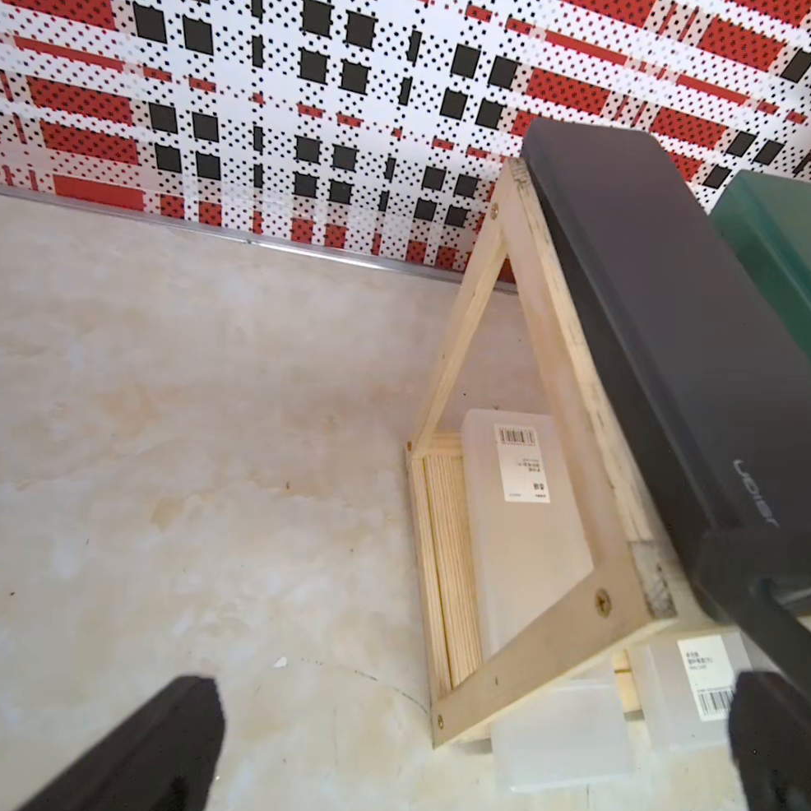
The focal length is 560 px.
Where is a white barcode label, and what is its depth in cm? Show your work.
Pixel: (522, 467)
Opposite edges: (516, 426), (527, 502)
Size in the image = √((527 − 516)² + (502 − 426)²) = 77 px
Real size ≈ 5.0 cm
Depth = focal length × real size ÷ size in the image = 560 × 5.0 ÷ 77 = 36.4 cm
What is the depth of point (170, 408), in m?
0.375
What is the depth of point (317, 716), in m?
0.302
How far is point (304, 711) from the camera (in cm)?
30.1
